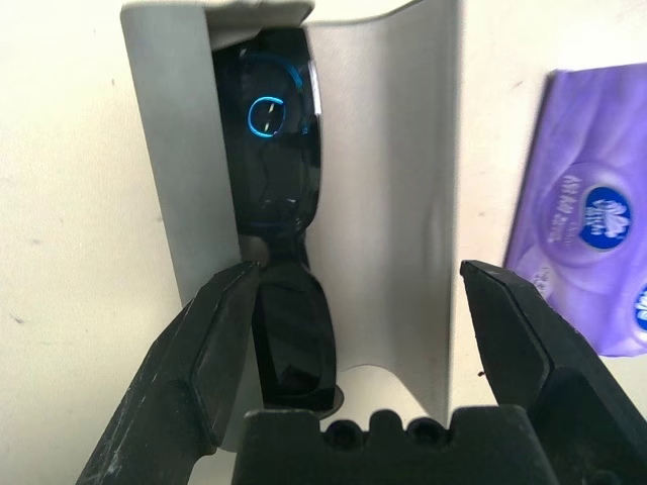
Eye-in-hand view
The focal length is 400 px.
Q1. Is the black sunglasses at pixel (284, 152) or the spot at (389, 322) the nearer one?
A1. The black sunglasses at pixel (284, 152), I think.

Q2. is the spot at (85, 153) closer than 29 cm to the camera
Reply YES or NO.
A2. YES

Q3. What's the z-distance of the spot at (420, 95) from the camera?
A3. About 13.3 cm from the camera.

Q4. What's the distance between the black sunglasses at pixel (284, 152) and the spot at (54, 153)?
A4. Approximately 7.1 cm.

